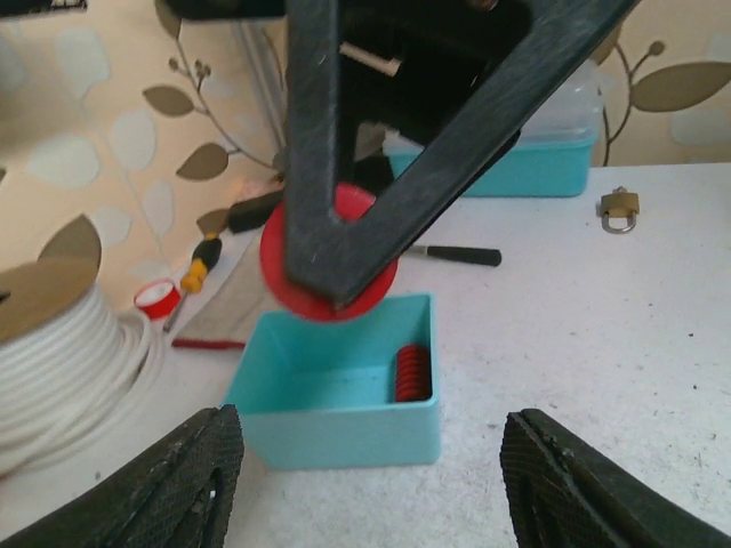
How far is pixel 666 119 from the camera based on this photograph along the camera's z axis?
57.6 centimetres

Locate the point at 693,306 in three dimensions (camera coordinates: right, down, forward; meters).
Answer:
(0.265, 0.022, 0.363)

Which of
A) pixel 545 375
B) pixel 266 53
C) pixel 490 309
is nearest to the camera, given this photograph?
pixel 545 375

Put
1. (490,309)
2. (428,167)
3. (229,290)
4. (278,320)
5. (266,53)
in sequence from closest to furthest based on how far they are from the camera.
(428,167) → (278,320) → (490,309) → (229,290) → (266,53)

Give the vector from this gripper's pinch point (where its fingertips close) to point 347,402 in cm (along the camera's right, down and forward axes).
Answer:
(-2.1, 6.7, 26.9)

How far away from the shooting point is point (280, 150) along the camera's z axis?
2.635 feet

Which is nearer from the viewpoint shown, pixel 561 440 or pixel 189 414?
pixel 561 440

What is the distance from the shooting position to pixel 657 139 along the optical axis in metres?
0.594

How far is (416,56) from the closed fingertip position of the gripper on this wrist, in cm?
10.0

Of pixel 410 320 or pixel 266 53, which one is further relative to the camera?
pixel 266 53

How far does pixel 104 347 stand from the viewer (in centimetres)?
40.6

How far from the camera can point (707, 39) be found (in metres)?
0.515

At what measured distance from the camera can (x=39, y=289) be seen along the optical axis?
0.402 metres

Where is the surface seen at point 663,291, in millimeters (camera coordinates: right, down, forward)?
(253, 11, 384)

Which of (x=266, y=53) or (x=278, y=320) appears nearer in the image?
(x=278, y=320)

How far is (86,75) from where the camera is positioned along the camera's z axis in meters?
0.508

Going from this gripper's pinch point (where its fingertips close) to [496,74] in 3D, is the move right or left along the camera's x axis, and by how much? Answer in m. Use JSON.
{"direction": "right", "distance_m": 0.018}

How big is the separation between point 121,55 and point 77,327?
0.359 m

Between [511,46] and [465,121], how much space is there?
0.016 m

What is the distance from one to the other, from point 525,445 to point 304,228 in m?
0.056

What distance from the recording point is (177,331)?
486 mm

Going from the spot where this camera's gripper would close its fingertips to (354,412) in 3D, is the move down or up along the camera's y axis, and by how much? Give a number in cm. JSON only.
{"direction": "down", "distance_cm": 4.7}

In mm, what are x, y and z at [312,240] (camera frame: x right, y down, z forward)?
(-10, -7, 76)

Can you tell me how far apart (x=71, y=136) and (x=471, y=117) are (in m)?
0.578

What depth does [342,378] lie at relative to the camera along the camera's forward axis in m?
0.387

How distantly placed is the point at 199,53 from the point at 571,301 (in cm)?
59.9

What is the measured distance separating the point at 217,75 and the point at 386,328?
0.524m
